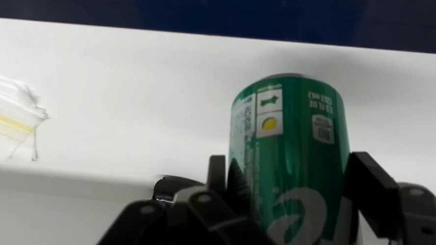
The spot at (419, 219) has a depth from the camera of 97 mm.
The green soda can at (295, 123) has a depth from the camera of 148 mm.
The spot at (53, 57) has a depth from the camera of 249 mm.
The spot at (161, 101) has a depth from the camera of 277 mm.
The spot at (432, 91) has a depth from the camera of 229 mm.
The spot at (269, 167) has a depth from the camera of 141 mm.
